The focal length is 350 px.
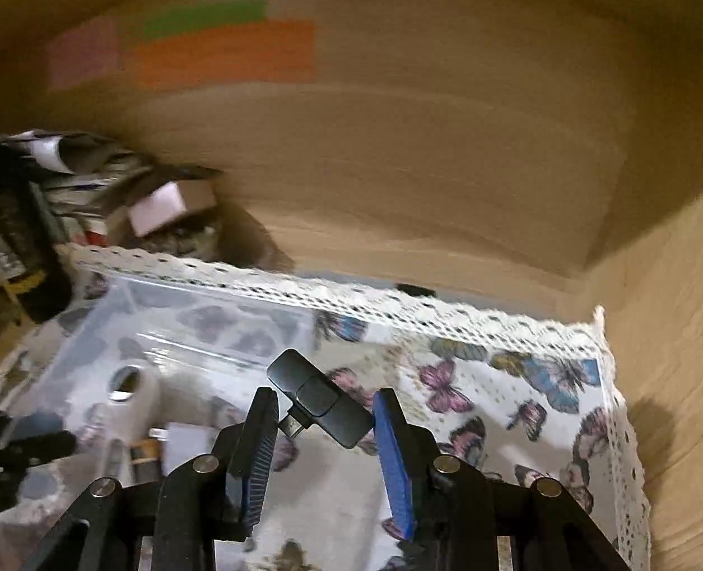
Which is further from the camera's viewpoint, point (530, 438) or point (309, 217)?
point (309, 217)

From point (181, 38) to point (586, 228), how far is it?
18.31 inches

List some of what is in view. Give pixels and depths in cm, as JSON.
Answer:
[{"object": "black USB-style dongle", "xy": [326, 398], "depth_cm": 12.5}]

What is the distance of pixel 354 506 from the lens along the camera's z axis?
0.19 metres

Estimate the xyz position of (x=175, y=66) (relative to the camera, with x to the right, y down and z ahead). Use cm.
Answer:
(-17.9, -24.0, 27.9)

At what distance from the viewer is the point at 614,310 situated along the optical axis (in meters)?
0.26

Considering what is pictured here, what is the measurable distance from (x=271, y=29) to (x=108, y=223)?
0.833ft

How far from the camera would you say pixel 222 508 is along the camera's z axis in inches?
2.49

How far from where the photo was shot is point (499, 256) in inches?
13.99

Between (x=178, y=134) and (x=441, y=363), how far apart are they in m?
0.36

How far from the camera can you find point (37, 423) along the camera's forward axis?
0.469ft

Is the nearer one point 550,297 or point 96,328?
point 96,328

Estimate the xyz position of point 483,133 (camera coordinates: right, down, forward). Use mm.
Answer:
(124, -143, 285)

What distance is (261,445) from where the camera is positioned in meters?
0.09

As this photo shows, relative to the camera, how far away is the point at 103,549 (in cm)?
3.9

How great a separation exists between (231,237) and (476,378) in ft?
0.99

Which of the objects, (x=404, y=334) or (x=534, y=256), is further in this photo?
(x=534, y=256)

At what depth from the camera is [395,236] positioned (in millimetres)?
369
